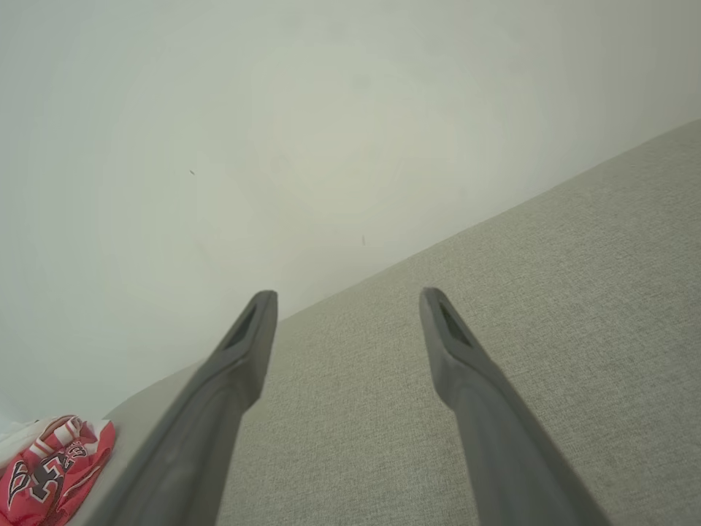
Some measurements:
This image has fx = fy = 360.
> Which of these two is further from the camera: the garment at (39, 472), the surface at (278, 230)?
surface at (278, 230)
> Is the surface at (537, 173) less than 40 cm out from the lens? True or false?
false
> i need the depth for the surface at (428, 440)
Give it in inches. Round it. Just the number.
9
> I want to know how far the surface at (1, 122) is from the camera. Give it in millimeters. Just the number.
618
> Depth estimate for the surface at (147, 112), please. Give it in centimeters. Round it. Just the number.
59
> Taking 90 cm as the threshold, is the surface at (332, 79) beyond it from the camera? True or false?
false
